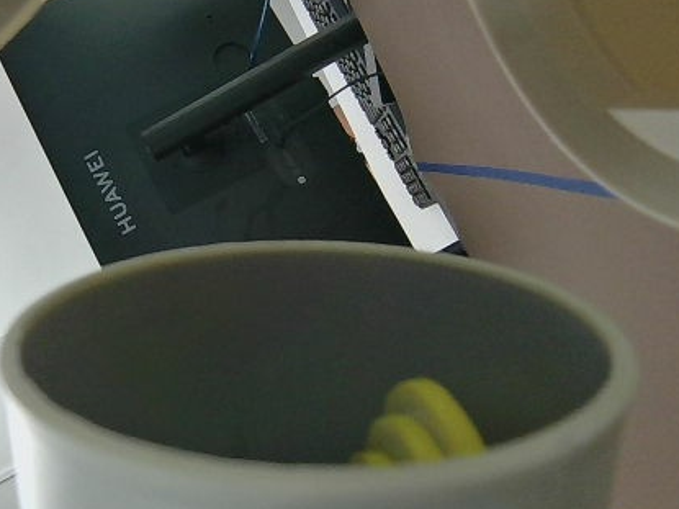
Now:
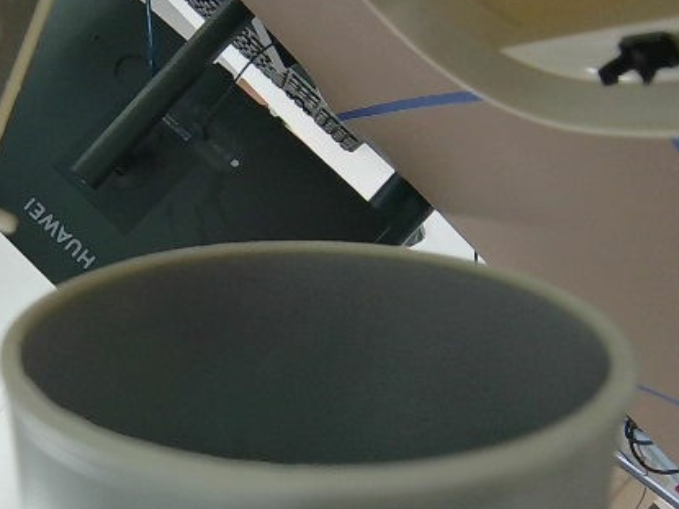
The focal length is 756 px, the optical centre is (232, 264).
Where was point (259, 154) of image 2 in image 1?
[329, 180]
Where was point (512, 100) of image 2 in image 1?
[605, 170]
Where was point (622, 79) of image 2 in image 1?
out of view
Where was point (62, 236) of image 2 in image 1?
[112, 196]
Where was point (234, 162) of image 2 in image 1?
[301, 180]
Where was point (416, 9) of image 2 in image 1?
[528, 38]
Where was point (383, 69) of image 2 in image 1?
[478, 130]
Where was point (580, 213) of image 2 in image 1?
[633, 339]
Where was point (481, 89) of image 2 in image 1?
[573, 148]
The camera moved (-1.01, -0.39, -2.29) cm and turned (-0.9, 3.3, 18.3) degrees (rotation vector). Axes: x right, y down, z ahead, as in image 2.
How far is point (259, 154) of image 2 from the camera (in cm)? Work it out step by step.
Match in image 1: (329, 180)
Lens distortion: small
Without the rotation = (329, 180) rotated by (0.9, -3.3, -18.3) degrees = (253, 149)
Disparity in x = 253 − 259 = -6 px, too small to triangulate
Depth ≈ 86.7 cm
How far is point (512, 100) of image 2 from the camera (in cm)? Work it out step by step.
Match in image 1: (605, 170)
Lens distortion: small
Without the rotation = (605, 170) rotated by (0.9, -3.3, -18.3) degrees = (505, 57)
Disparity in y = 57 − 100 = -43 px
Pixels from centre = 57 − 264 = -207 px
Depth = (focal length × move down − pixels from centre × move ahead) ÷ disparity = (756 × (-0.39) − (-207) × (-2.29)) ÷ (-43) = (-294.84 − 474.03) ÷ (-43) = -768.87 ÷ (-43) = 17.9 cm
